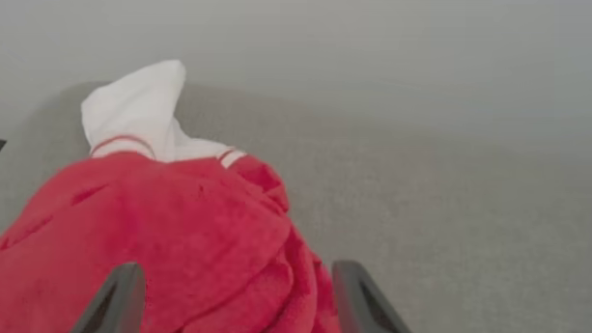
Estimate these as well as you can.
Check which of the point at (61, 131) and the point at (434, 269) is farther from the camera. the point at (61, 131)
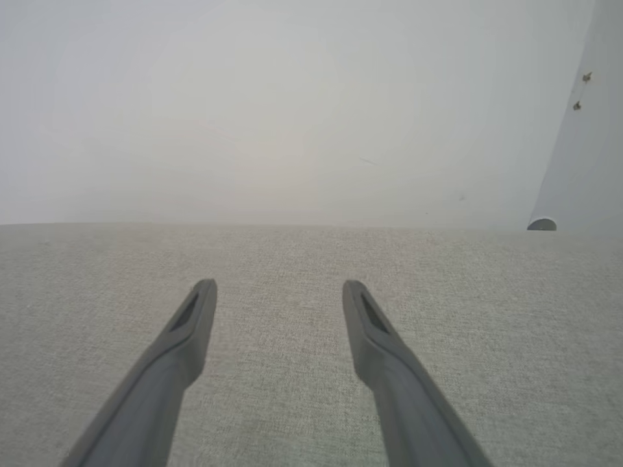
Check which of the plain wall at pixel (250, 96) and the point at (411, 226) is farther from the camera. the point at (411, 226)
